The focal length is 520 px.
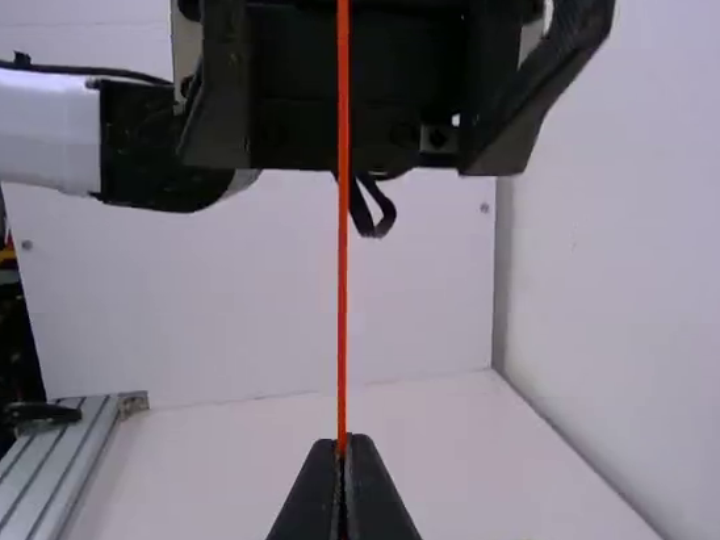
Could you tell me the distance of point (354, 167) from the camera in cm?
16.0

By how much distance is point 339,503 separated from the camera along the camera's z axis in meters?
0.070

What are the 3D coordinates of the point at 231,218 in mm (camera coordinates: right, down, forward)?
(-202, -81, 806)

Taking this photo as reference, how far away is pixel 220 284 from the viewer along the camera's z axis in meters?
0.829

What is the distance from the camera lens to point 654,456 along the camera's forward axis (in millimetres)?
601

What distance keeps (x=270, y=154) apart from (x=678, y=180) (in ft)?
1.747

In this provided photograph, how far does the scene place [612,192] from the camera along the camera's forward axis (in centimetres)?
64.4

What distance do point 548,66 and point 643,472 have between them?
660 millimetres

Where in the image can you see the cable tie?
(342, 285)

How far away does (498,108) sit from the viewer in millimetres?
131

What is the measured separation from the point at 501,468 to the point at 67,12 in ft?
2.803

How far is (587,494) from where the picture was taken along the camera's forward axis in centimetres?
63.7

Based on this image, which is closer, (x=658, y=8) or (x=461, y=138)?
(x=461, y=138)

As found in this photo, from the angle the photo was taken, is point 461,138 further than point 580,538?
No

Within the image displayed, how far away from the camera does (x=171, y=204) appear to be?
23.8 centimetres

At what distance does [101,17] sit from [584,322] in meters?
0.791

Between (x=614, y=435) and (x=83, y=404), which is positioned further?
(x=83, y=404)

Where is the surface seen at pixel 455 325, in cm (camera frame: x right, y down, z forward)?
(17.1, 9.9, 93.4)
